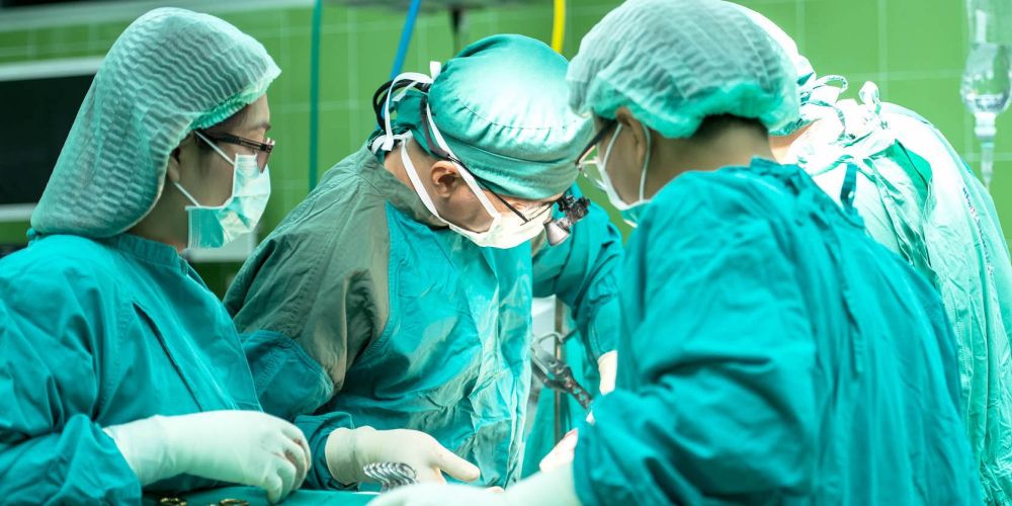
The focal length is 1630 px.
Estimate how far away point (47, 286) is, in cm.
143.4
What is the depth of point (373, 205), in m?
1.86
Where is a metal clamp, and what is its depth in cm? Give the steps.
Location: (557, 371)
Edge pixels: (534, 339), (588, 410)
Size in the image = √((588 - 534)² + (410 - 339)²) = 89 px
Real size ≈ 11.9 cm
Distance = focal length × real size / size in the image = 1630 × 11.9 / 89 = 217.9 cm
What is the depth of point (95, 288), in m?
1.46
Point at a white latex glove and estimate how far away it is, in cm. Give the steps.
Location: (393, 449)
Edge pixels: (326, 447), (480, 472)
Size in the image = √((480 - 326)² + (472 - 447)²) = 156 px
Real size ≈ 16.6 cm
Distance = focal length × real size / size in the image = 1630 × 16.6 / 156 = 173.4 cm
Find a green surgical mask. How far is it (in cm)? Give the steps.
Location: (233, 207)
Edge pixels: (197, 247), (258, 166)
Size in the image = √((258 - 197)² + (247 - 166)²) = 101 px
Real size ≈ 10.1 cm
Distance = focal length × real size / size in the image = 1630 × 10.1 / 101 = 163.0 cm
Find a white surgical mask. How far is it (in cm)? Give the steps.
Location: (501, 222)
Edge pixels: (402, 161), (529, 240)
Size in the image = √((529 - 402)² + (240 - 161)²) = 150 px
Real size ≈ 17.7 cm
Distance = focal length × real size / size in the image = 1630 × 17.7 / 150 = 192.3 cm
